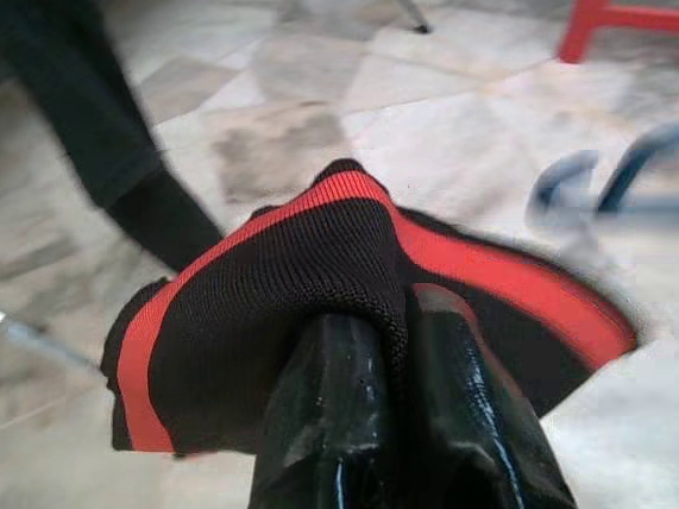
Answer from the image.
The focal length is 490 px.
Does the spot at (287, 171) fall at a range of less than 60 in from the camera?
Yep

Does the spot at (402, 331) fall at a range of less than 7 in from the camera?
Yep

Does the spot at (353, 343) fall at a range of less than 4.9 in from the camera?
Yep

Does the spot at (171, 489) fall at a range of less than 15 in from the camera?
Nope

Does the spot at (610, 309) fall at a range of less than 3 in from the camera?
Nope

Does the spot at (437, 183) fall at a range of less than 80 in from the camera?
Yep

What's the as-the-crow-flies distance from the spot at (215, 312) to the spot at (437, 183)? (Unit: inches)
36.4

